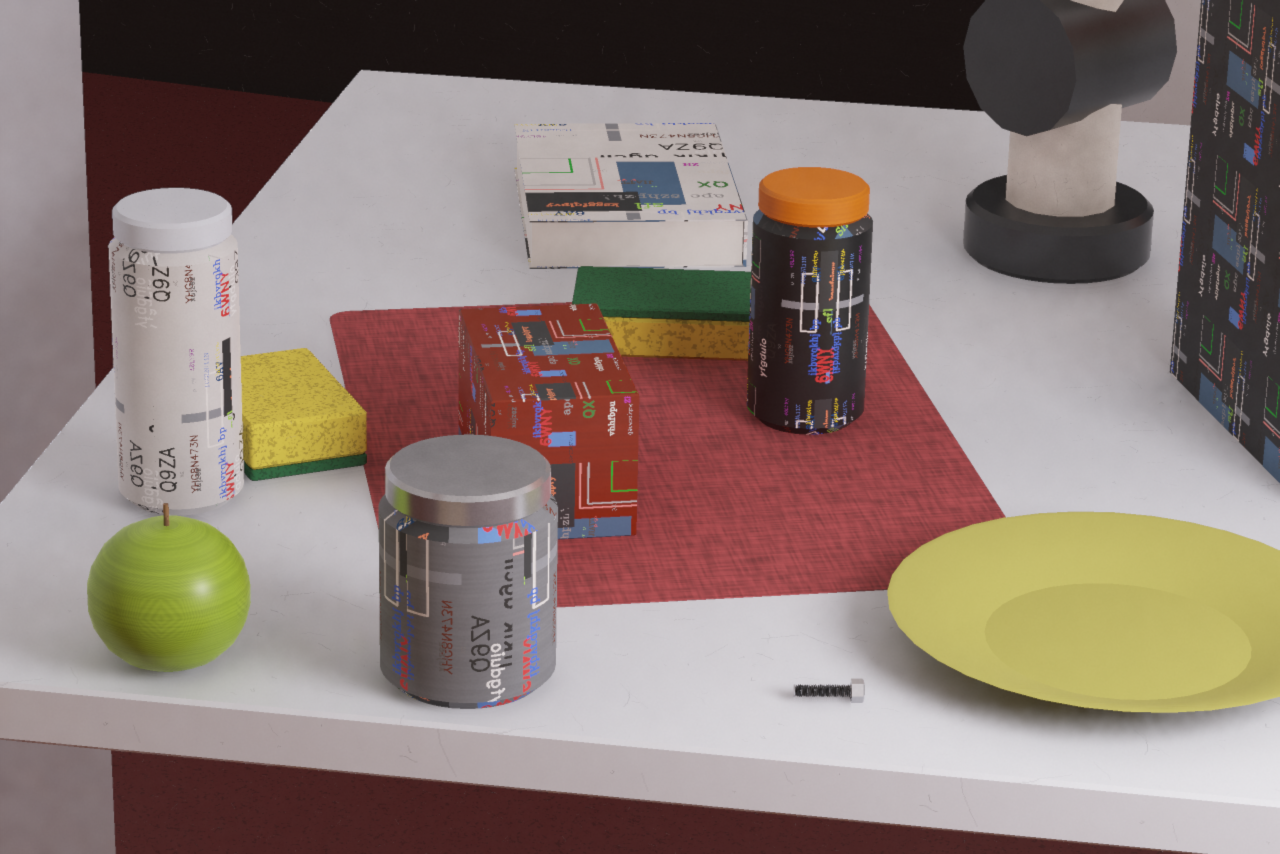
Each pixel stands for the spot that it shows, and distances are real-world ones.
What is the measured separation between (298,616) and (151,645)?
103 mm

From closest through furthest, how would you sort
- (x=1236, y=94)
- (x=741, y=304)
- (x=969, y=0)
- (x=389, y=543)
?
(x=389, y=543), (x=1236, y=94), (x=741, y=304), (x=969, y=0)

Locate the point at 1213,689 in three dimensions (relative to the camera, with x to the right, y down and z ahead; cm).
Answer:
(25.5, 11.7, 154.7)

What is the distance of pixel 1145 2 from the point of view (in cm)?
203.2

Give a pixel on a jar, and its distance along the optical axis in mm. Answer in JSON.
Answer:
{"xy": [176, 350], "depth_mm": 1672}

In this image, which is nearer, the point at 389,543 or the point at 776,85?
the point at 389,543

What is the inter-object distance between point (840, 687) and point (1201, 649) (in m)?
0.17

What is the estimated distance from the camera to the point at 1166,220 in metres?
2.15

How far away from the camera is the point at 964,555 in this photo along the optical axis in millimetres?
1646

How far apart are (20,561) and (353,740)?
230 mm

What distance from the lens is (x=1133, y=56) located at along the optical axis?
2.02 m

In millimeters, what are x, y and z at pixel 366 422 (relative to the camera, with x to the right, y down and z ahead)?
(-139, -2, 1765)

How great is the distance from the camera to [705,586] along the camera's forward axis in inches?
64.82

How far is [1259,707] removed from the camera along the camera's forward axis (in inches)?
60.74

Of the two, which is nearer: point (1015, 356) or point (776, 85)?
point (1015, 356)

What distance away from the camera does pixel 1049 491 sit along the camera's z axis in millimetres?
1761

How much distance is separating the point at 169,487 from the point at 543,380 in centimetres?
19.1

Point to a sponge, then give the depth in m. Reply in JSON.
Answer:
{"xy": [671, 310], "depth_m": 1.907}

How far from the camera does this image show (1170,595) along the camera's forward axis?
1638mm
